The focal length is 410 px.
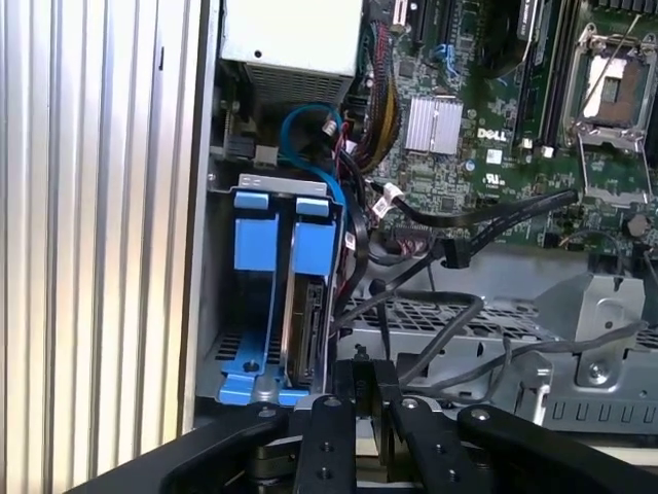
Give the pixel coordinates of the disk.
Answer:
(304, 332)

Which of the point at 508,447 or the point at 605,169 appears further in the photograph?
the point at 605,169

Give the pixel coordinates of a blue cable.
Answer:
(285, 139)

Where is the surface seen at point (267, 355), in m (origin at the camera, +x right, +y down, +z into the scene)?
(-0.039, 0.066, 0.257)

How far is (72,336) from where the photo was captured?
356 mm

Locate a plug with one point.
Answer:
(451, 253)

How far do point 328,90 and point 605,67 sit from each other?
0.27 metres

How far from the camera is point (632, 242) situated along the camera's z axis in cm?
37.3

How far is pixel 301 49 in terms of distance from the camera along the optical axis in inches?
7.28

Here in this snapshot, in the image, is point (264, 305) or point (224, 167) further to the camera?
point (264, 305)

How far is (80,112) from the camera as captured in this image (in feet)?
1.09

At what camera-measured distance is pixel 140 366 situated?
1.205 ft

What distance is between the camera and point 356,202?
256 millimetres

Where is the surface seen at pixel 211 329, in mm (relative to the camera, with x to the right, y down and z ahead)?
(-77, 51, 263)

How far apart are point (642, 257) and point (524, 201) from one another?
13.2 centimetres

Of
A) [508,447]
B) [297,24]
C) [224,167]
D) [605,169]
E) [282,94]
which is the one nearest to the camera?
[508,447]

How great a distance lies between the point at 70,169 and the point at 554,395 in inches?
16.70

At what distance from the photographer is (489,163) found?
349 mm

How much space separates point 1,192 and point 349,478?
389 millimetres

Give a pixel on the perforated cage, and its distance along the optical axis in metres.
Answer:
(432,319), 0.321 metres

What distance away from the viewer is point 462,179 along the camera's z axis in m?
0.35
